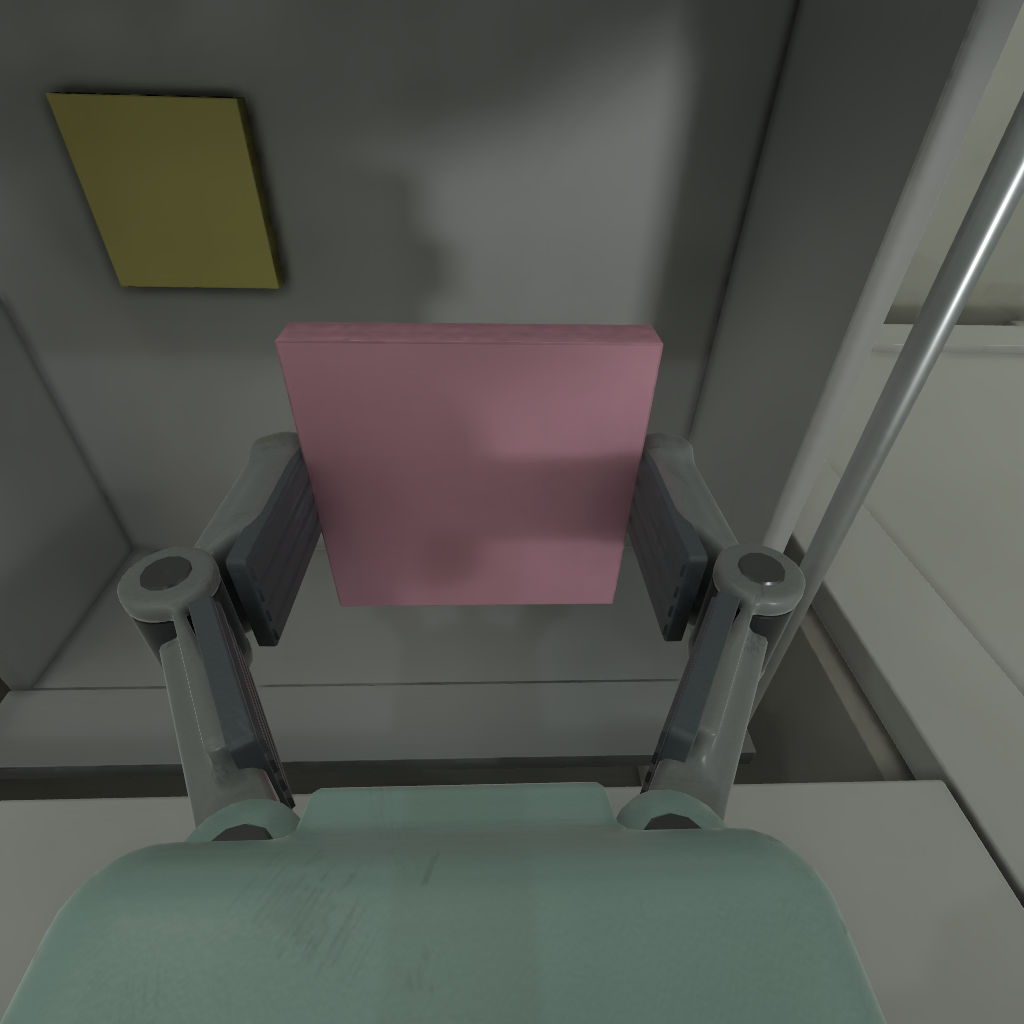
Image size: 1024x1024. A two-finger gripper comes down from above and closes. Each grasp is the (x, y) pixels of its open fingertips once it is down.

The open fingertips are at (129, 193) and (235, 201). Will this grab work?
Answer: No

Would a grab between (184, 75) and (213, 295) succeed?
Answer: Yes

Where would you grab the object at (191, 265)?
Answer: [[81, 196], [281, 198]]

